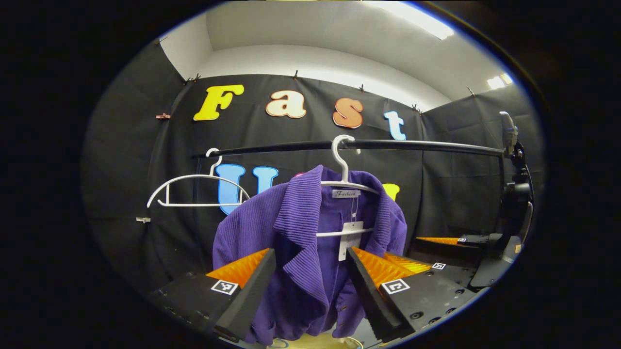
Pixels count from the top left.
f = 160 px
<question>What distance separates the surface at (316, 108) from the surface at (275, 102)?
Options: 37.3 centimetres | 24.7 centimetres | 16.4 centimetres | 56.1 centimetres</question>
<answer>24.7 centimetres</answer>
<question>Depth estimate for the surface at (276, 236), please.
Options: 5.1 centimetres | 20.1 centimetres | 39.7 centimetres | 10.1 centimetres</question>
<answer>20.1 centimetres</answer>
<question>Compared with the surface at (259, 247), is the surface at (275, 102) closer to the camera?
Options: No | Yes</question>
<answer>No</answer>
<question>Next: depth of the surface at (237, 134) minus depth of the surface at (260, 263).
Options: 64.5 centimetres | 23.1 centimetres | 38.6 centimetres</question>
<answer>64.5 centimetres</answer>
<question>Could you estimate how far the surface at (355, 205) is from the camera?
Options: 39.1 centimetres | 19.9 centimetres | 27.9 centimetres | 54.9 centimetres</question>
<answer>27.9 centimetres</answer>
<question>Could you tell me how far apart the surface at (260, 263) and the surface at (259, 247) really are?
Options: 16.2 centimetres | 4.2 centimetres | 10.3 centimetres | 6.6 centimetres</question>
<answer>10.3 centimetres</answer>
